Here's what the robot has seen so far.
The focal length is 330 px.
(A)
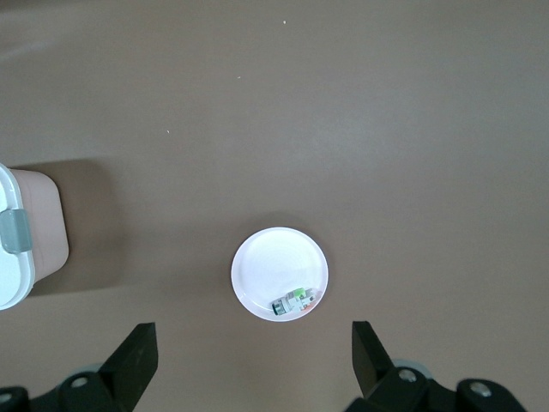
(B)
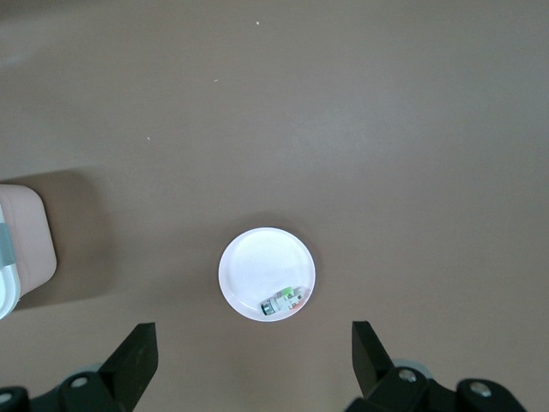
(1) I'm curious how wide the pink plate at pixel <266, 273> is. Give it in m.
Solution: 0.186 metres
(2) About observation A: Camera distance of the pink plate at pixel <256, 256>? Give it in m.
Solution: 0.641 metres
